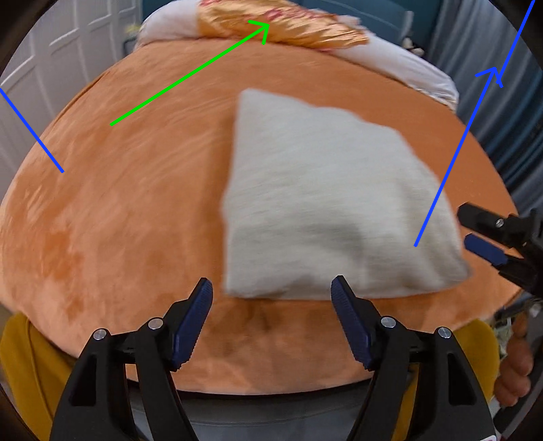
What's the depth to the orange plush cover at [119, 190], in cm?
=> The camera sees the orange plush cover at [119, 190] at a depth of 20.0 cm.
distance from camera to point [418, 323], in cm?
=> From the viewpoint of this photo, point [418, 323] is 18.3 cm away.
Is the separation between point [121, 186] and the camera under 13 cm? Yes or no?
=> no
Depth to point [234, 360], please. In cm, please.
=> Measured from the camera, point [234, 360] is 14.6 cm away.
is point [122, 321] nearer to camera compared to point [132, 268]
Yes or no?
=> yes
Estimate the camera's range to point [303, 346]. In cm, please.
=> In camera coordinates, point [303, 346] has a depth of 15.9 cm.
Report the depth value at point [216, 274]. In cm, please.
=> In camera coordinates, point [216, 274] has a depth of 17.7 cm.
